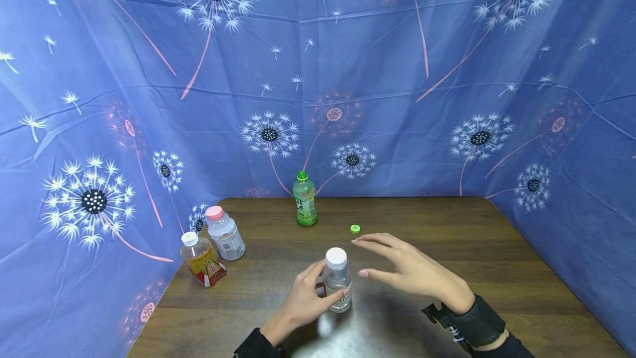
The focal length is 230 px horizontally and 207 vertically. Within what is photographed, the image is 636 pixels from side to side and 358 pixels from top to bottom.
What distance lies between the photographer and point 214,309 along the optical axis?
538mm

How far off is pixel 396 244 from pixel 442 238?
36.9 centimetres

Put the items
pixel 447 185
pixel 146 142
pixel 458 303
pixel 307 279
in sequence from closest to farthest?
pixel 458 303
pixel 307 279
pixel 146 142
pixel 447 185

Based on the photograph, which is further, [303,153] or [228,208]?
[228,208]

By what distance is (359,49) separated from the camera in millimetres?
521

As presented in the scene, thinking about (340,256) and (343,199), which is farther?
(343,199)

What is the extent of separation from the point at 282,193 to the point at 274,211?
0.273 feet

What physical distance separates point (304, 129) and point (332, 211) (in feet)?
1.08

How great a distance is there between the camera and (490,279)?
0.57 meters

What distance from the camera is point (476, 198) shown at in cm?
81.8

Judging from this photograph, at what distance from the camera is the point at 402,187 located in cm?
80.3

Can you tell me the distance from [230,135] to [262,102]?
6.01 inches

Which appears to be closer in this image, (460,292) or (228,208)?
(460,292)

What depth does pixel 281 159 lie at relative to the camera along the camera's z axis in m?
0.74

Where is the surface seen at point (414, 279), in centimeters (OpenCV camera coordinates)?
(15.4, 17.2, 36.2)

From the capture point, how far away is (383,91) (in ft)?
1.89

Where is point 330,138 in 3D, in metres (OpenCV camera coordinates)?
(0.040, -0.136, 0.679)

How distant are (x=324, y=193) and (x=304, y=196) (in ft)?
0.57

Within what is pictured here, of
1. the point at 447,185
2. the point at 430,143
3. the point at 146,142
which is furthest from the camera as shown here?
the point at 447,185

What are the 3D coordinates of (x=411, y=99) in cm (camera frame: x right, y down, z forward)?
(24.1, -22.8, 58.9)

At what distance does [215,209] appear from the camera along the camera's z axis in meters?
0.55

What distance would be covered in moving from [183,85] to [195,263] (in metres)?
0.48

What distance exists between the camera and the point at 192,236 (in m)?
0.49
